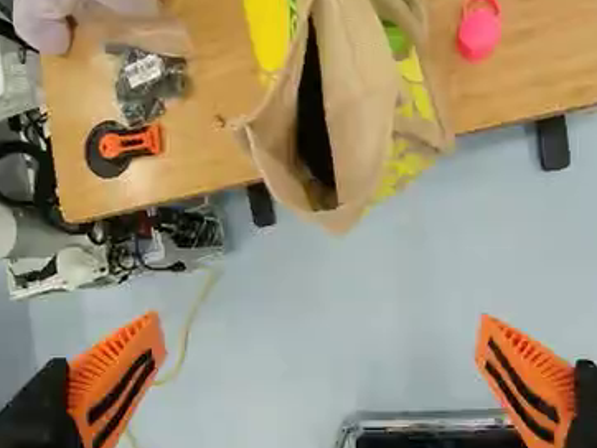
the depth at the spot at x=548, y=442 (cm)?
11.7 cm
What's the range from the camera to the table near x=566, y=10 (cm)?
47.0 cm
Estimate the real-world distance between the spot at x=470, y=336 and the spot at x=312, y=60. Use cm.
106.8 cm
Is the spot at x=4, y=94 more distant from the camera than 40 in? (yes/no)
No
